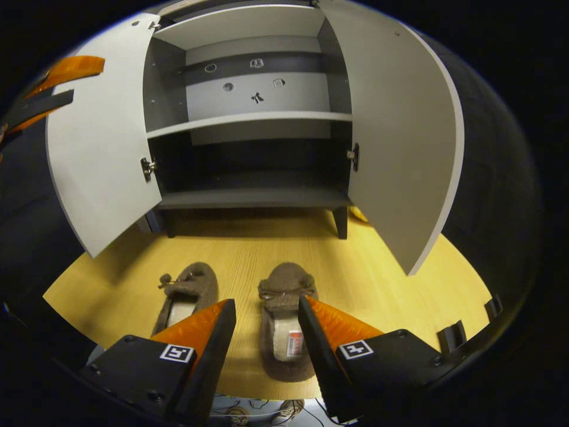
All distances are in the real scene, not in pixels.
Straight-line distance, the point at 393,283 to the point at 195,330: 0.372 metres.
Straight-line distance, the point at 240,346 to the point at 111,137: 0.476 metres.
Straight-line distance, the point at 345,106 to the point at 332,83: 0.143 metres.
Of the two, the point at 111,137 and the point at 345,106, the one nearest the camera is the point at 111,137.
